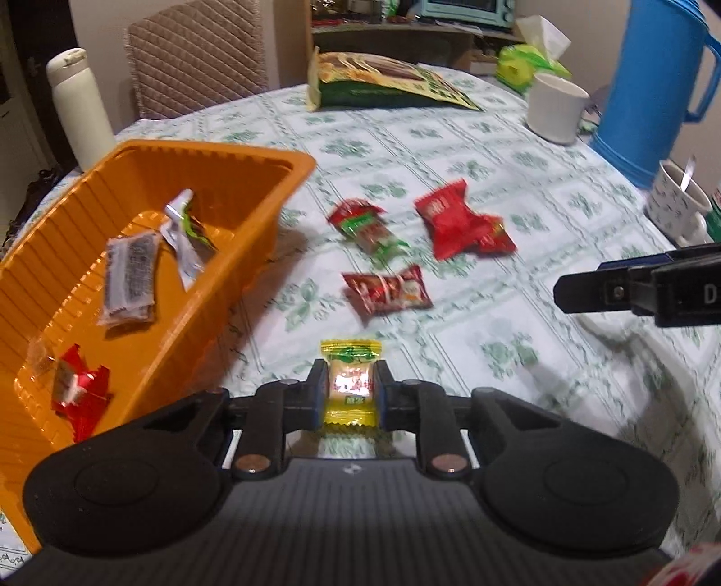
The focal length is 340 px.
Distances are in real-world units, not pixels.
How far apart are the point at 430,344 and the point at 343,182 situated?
0.563 feet

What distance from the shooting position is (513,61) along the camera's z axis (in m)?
0.500

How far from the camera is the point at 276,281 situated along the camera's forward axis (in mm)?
224

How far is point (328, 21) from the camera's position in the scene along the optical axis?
742 millimetres

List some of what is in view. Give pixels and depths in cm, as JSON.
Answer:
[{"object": "silver-green packet", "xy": [183, 230], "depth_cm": 21.8}, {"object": "dark red candy", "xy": [388, 291], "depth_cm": 20.1}, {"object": "yellow candy", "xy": [350, 379], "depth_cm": 14.5}, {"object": "green snack bag", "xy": [383, 81], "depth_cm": 39.0}, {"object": "red-green candy", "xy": [365, 226], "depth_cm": 23.7}, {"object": "orange tray", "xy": [289, 165], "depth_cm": 20.5}]

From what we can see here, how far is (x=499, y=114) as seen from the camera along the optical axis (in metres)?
0.423

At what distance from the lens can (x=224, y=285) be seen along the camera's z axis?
176 millimetres

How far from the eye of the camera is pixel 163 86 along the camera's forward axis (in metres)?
0.781

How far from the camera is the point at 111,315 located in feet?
0.591

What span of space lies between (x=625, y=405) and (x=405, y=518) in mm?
209

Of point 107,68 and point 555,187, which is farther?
point 107,68

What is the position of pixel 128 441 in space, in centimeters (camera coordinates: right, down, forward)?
(-5.1, 3.6, 5.8)

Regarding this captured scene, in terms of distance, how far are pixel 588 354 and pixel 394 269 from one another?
5.94 inches

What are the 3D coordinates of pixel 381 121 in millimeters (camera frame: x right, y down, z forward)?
(36, -202, 382)

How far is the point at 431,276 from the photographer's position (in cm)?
22.6

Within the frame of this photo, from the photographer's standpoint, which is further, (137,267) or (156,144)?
(156,144)

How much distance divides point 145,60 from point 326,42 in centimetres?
69.1

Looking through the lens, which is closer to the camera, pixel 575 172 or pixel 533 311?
pixel 533 311
